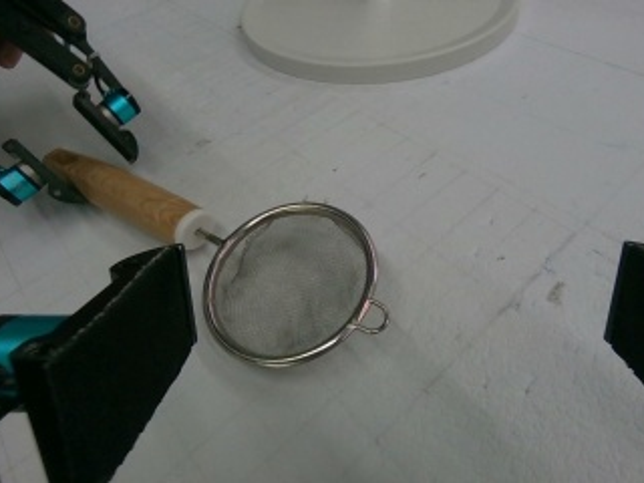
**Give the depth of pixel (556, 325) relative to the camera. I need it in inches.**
6.0 inches

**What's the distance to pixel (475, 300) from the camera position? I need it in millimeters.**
163 millimeters

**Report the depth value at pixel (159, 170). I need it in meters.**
0.244 meters

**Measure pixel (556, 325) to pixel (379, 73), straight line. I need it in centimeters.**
18.1 centimeters

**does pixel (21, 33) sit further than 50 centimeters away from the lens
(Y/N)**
N

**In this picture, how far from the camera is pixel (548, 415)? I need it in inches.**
5.2 inches

